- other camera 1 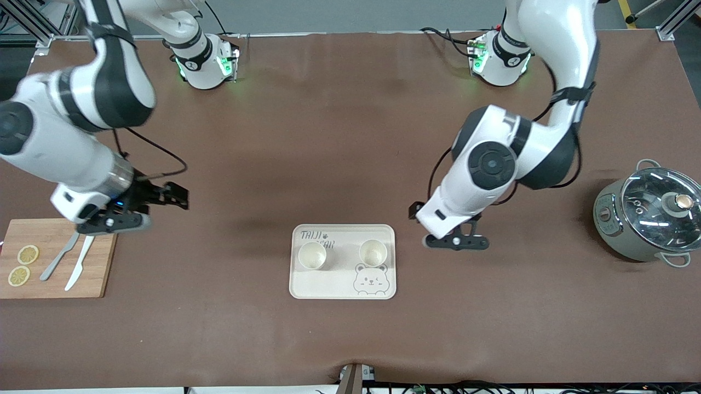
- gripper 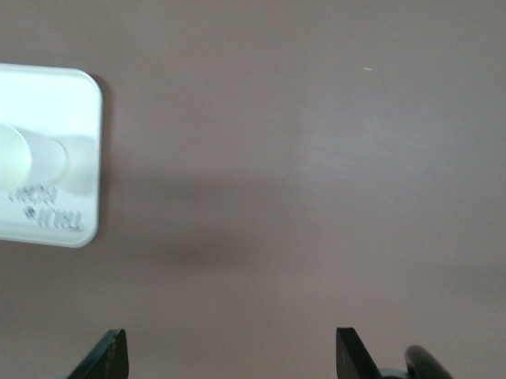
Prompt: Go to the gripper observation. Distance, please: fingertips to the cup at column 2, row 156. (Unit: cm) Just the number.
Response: 36.8

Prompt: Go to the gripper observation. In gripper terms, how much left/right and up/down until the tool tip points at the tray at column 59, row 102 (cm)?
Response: left: 23.1, then up: 15.5

